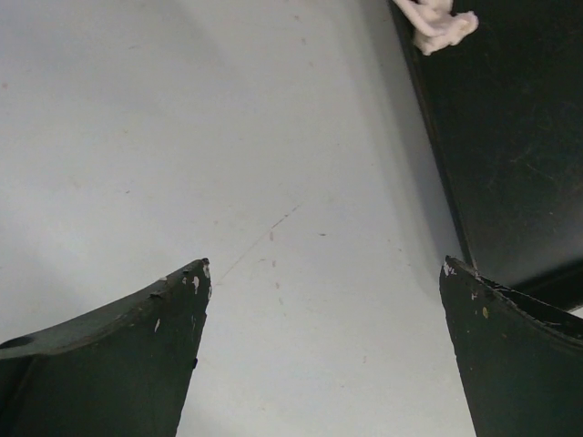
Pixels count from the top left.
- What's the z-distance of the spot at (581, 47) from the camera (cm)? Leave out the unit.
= 26.4
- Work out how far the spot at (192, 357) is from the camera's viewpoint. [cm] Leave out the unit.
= 13.5
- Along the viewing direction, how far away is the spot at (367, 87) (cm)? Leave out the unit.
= 26.1
